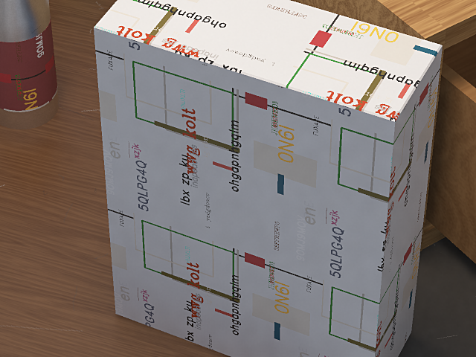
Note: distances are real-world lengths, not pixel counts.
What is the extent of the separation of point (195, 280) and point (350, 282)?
97 millimetres

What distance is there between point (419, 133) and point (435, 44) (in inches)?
1.75

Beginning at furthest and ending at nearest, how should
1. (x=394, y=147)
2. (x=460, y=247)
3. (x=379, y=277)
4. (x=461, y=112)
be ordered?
(x=460, y=247) > (x=461, y=112) > (x=379, y=277) > (x=394, y=147)

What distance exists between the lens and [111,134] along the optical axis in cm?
85.8

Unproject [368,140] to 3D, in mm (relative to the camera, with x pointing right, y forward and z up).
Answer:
(61, 778, 18)

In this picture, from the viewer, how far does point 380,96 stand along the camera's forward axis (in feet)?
2.542

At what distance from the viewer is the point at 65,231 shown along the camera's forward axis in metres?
1.006

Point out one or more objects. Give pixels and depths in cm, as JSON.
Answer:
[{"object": "box", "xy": [265, 174], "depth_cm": 82.5}]

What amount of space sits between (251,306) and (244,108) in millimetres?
139

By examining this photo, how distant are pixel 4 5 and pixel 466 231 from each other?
1.005ft

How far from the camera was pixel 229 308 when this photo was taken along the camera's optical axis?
0.907 metres

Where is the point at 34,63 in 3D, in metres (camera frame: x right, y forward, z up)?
(-0.126, 1.038, 0.071)

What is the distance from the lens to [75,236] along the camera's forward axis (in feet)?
3.291

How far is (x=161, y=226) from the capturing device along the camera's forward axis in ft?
2.913

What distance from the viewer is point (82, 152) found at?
1.056m

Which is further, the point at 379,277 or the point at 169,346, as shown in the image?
the point at 169,346

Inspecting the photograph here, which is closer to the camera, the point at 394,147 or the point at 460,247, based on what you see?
the point at 394,147

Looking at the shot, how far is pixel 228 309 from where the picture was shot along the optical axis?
908 mm
